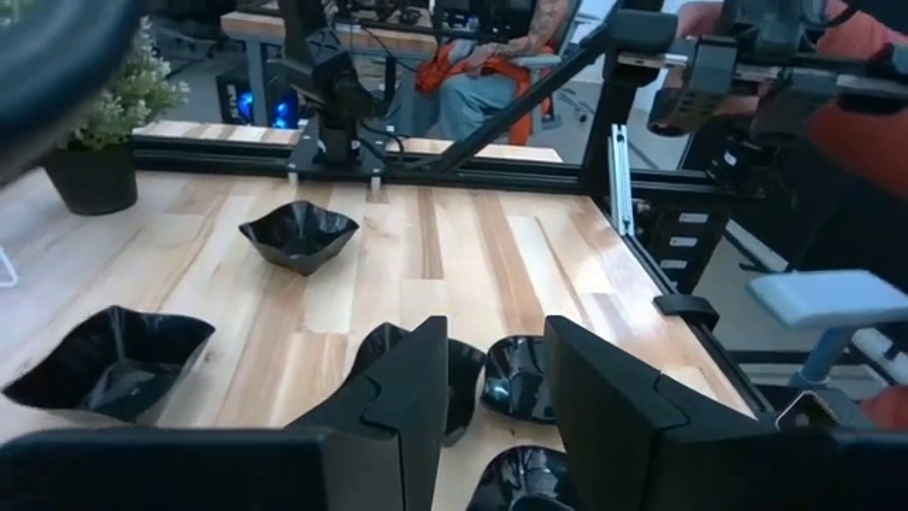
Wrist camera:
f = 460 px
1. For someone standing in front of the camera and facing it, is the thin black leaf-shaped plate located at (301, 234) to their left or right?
right
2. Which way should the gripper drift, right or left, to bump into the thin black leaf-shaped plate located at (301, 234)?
left
